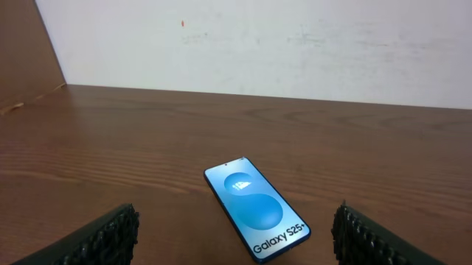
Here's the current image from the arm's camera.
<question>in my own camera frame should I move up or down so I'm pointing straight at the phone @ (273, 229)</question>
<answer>down</answer>
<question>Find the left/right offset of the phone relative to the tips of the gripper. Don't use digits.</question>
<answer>right: four centimetres</answer>
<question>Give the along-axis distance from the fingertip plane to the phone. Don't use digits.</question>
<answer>twelve centimetres</answer>
